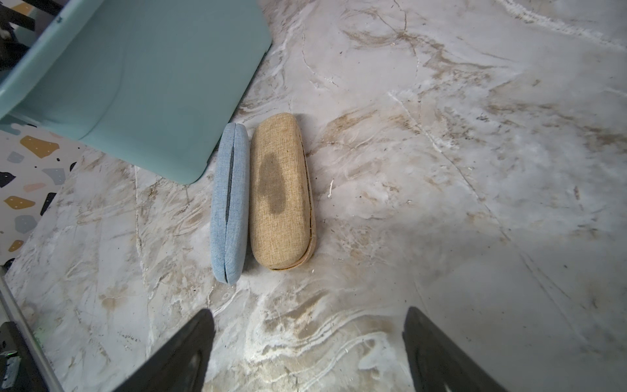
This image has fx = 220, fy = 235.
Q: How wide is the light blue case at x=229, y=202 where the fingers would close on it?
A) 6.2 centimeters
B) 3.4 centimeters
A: B
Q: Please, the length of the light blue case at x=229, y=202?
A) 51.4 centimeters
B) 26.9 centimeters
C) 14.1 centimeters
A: C
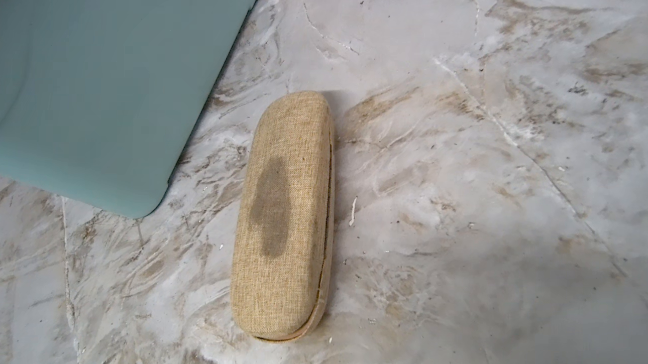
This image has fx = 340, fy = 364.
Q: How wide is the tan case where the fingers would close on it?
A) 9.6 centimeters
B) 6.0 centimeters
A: B
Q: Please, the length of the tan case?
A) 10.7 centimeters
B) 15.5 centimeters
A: B
